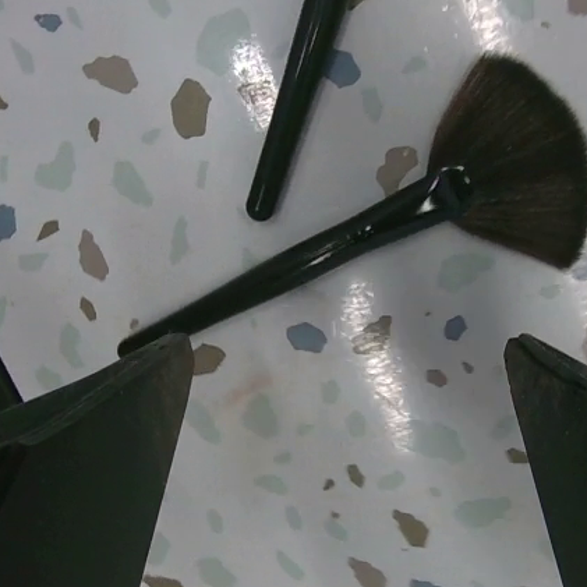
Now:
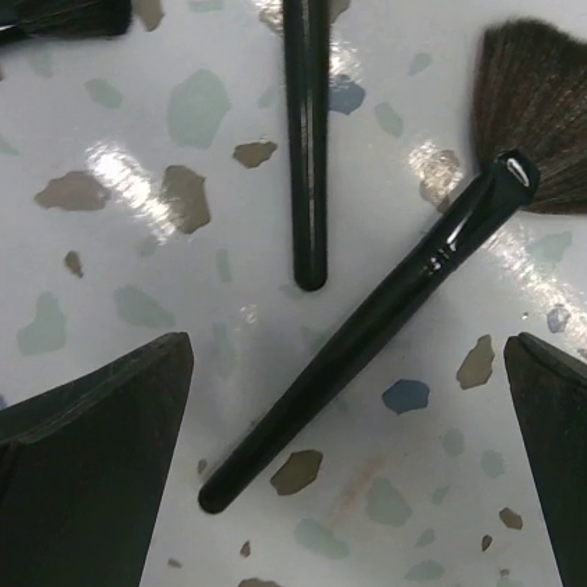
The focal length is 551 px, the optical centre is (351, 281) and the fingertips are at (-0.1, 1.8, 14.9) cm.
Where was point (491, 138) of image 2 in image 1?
[444, 149]
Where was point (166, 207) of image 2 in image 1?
[175, 110]
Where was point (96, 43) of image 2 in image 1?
out of view
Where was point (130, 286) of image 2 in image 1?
[128, 163]
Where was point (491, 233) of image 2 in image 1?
[418, 231]
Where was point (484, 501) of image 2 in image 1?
[339, 450]
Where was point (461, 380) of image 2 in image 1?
[354, 344]
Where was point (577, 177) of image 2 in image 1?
[511, 212]
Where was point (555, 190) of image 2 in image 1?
[488, 216]
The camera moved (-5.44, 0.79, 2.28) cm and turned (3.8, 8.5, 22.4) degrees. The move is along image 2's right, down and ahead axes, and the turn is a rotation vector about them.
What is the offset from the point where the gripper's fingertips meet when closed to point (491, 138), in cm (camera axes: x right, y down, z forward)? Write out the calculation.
Match in image 1: (444, 149)
Lens distortion: small
Corrected for the turn = (444, 149) rotated by (-3.8, -8.5, -22.4) degrees = (314, 178)
Shift in x = 314 - 491 = -177 px
Pixels from centre = 314 - 351 = -37 px
Depth = (focal length · move right - pixels from centre · move ahead) / shift = (551 · (-5.44) - (-37) · 2.28) / (-177) = (-2997.44 - (-84.36)) / (-177) = -2913.08 / (-177) = 16.5 cm
Right of the camera = (x - centre x) · depth / focal length = (491 - 351) · 16.5 / 551 = 4.2 cm
Down from the camera = (y - centre y) · depth / focal length = (138 - 281) · 16.5 / 551 = -4.3 cm
From the fingertips = (right, down, depth) - fingertips = (4.2, -4.3, 16.5) - (-0.1, 1.8, 14.9) = (4.3, -6.1, 1.6) cm
Would the fingertips close on that exact spot? no
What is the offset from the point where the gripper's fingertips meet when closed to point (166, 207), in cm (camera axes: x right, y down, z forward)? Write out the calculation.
Match in image 1: (175, 110)
Lens distortion: small
Corrected for the turn = (175, 110) rotated by (-3.8, -8.5, -22.4) degrees = (36, 238)
Shift in x = 36 - 166 = -130 px
Pixels from centre = 36 - 351 = -315 px
Depth = (focal length · move right - pixels from centre · move ahead) / shift = (551 · (-5.44) - (-315) · 2.28) / (-130) = (-2997.44 - (-718.2)) / (-130) = -2279.24 / (-130) = 17.5 cm
Right of the camera = (x - centre x) · depth / focal length = (166 - 351) · 17.5 / 551 = -5.9 cm
Down from the camera = (y - centre y) · depth / focal length = (207 - 281) · 17.5 / 551 = -2.4 cm
From the fingertips = (right, down, depth) - fingertips = (-5.9, -2.4, 17.5) - (-0.1, 1.8, 14.9) = (-5.8, -4.2, 2.6) cm
Would the fingertips close on that exact spot? no
